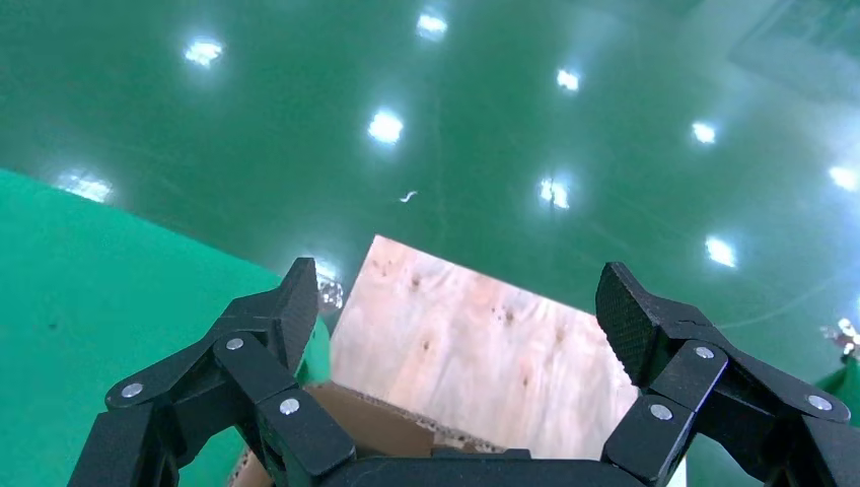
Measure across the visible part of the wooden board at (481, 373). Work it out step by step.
Actual span ~ 20.5 cm
Endpoints: (461, 429), (514, 287)
Apparent span = sqrt((514 - 461)**2 + (429 - 287)**2) = 152 px
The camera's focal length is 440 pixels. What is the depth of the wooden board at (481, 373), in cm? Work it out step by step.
Distance from the camera = focal length * actual span / apparent span = 440 * 20.5 / 152 = 59.3 cm
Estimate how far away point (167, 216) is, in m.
0.572
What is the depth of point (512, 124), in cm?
77.0
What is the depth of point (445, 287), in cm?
61.0
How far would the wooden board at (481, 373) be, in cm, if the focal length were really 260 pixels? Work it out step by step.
Distance from the camera = focal length * actual span / apparent span = 260 * 20.5 / 152 = 35.1 cm
